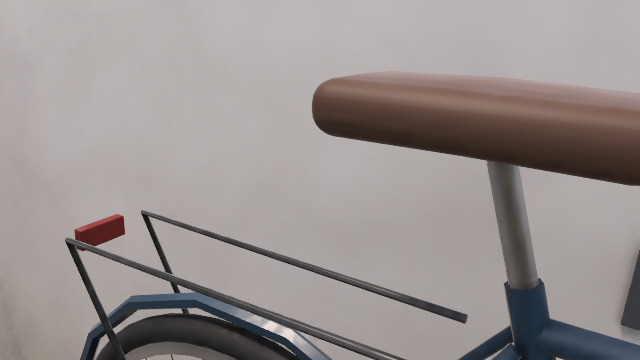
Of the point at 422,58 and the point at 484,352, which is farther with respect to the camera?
the point at 422,58

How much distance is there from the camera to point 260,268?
102.9cm

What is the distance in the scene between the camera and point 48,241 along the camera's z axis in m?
1.43

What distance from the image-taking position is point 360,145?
2.751 ft

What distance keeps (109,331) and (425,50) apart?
1.934 feet

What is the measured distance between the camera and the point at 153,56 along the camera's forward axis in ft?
3.40

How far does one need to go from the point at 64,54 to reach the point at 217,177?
1.705ft

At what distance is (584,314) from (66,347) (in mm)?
1464

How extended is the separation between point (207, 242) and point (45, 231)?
640 millimetres

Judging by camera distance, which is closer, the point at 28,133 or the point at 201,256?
the point at 201,256

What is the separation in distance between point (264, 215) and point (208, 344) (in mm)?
401

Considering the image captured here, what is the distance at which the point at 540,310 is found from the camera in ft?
1.30

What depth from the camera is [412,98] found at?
1.135 ft

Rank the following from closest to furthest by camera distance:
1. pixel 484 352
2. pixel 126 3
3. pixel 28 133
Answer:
pixel 484 352, pixel 126 3, pixel 28 133

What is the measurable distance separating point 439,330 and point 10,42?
1.26 meters

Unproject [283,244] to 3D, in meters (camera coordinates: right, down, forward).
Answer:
(-0.072, 0.128, 0.981)

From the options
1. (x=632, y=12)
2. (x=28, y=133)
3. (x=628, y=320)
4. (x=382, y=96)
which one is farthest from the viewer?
(x=28, y=133)

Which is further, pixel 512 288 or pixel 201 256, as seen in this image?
pixel 201 256

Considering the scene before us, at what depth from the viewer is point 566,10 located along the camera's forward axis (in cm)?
63.8

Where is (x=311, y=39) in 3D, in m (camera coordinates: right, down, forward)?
(-0.014, -0.237, 0.836)

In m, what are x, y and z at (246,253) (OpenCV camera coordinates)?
(-0.154, 0.154, 1.039)

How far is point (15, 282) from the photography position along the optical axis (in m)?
1.60

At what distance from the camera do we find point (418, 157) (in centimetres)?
79.1
